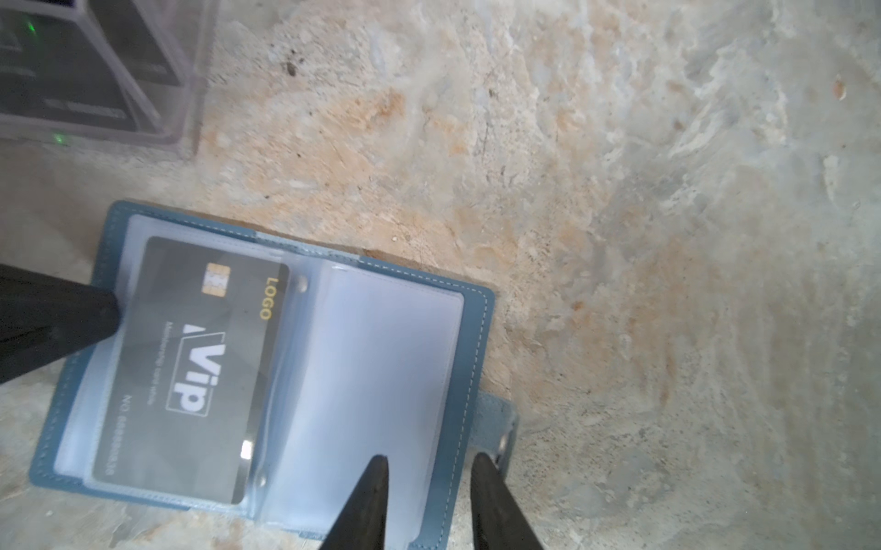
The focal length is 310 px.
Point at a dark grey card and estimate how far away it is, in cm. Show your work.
Position in the image: (188, 394)
Endpoints: (119, 357), (266, 388)
Apparent size = sqrt((266 - 119)**2 + (388 - 357)**2) = 150 px
Physical size ~ 5.5 cm
Depth = focal length * physical size / apparent size = 310 * 5.5 / 150 = 11.4 cm
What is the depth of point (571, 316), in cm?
13.8
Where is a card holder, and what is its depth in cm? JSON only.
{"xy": [365, 361], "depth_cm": 12.2}
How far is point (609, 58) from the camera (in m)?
0.144
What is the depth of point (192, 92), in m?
0.128
